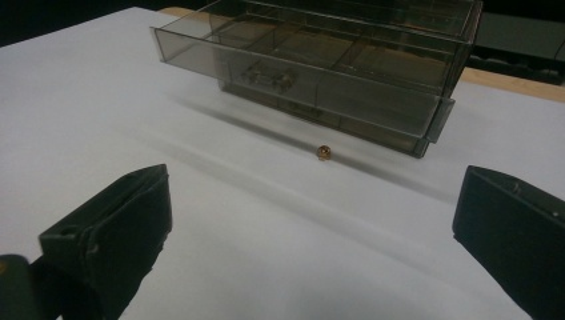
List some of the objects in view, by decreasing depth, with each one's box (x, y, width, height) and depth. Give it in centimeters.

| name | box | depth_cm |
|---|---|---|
| small brass nut | [317, 145, 13, 16] | 26.2 |
| transparent plastic drawer box | [153, 0, 329, 157] | 21.2 |

